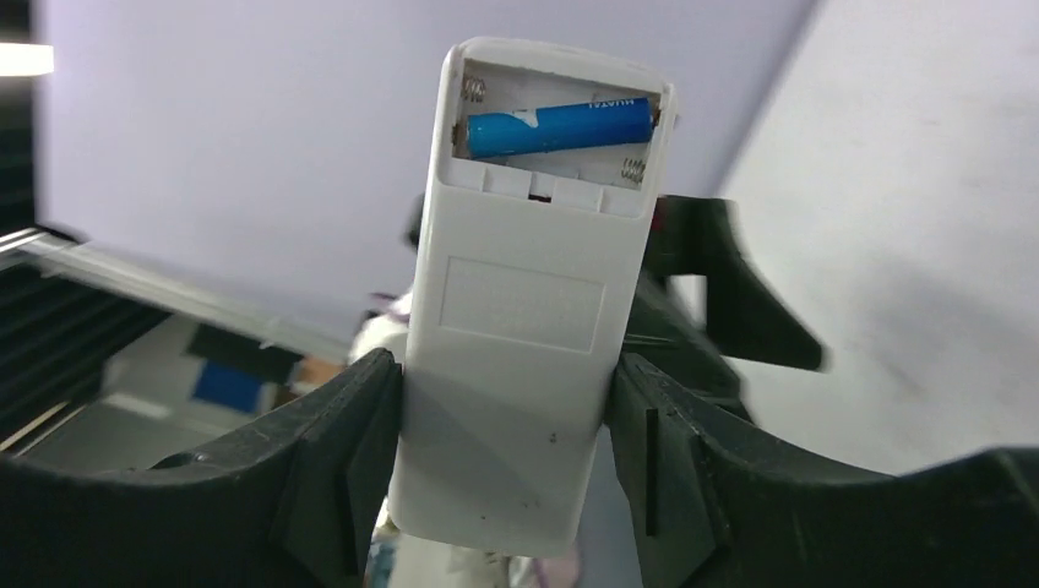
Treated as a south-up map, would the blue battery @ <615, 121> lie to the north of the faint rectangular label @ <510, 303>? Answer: no
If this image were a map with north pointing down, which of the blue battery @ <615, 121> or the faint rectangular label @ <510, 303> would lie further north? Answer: the faint rectangular label
